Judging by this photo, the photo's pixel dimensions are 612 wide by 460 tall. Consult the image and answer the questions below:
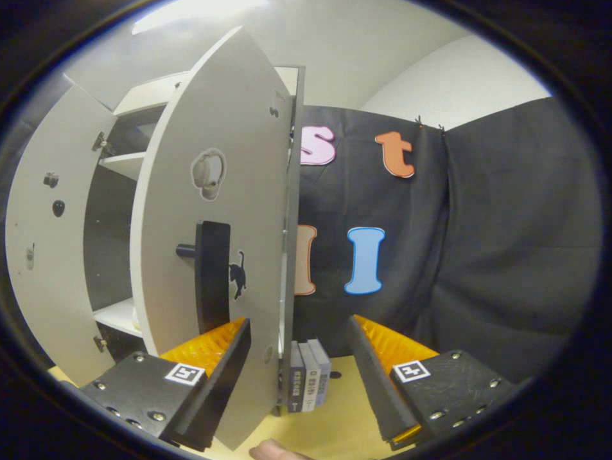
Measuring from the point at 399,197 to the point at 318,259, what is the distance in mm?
465

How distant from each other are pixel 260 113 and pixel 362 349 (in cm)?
32.0

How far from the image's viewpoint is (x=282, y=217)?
348mm

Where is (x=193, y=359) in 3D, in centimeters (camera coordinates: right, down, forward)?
(-5.5, 7.2, 7.1)

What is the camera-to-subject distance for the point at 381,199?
0.831 metres

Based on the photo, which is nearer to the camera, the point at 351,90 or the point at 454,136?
the point at 454,136

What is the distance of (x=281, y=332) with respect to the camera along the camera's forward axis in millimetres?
335

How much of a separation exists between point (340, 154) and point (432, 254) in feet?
2.221

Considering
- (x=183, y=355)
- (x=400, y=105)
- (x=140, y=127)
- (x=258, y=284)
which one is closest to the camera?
(x=183, y=355)

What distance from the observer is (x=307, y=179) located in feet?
2.682

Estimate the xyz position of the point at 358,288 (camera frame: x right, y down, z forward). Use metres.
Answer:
(0.219, 0.275, 0.811)

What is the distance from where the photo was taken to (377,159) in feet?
2.765

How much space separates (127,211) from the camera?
46.4cm

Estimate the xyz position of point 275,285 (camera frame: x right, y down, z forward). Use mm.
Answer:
(-49, 101, 320)

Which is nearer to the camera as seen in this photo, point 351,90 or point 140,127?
point 140,127

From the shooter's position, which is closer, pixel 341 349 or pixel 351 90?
pixel 341 349

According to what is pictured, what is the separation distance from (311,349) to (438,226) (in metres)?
0.822

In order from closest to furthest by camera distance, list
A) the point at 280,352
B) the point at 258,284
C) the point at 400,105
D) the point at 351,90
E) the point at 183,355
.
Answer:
the point at 183,355, the point at 258,284, the point at 280,352, the point at 400,105, the point at 351,90

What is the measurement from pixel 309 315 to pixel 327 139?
86.6 centimetres

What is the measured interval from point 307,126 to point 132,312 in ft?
3.417

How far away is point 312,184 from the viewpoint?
0.818 meters

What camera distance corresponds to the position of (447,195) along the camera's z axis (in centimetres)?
84.8

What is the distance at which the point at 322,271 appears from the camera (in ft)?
2.640
